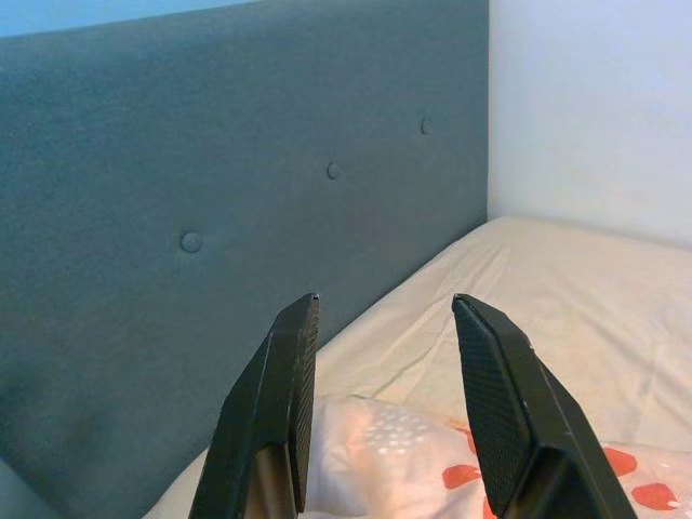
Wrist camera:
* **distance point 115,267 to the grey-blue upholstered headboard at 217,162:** 0.141 m
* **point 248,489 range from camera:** 0.061 m
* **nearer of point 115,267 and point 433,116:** point 115,267
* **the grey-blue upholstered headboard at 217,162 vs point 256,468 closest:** point 256,468
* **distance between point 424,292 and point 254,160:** 0.383 m
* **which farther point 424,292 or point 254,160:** point 424,292
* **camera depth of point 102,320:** 0.404 m
